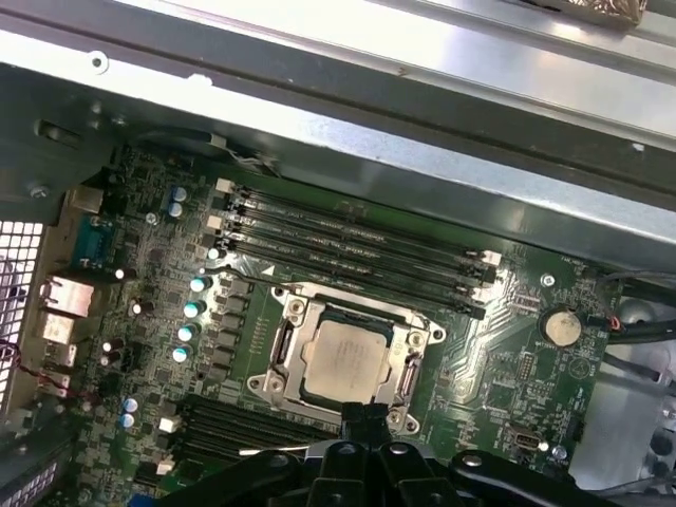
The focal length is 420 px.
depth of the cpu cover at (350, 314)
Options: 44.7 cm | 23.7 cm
23.7 cm
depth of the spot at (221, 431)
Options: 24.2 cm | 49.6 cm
24.2 cm
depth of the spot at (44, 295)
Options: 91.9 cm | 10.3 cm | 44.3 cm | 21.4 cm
21.4 cm
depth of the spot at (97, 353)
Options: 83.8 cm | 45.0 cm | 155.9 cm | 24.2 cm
24.2 cm
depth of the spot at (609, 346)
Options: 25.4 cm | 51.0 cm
25.4 cm
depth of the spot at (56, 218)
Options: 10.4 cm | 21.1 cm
21.1 cm
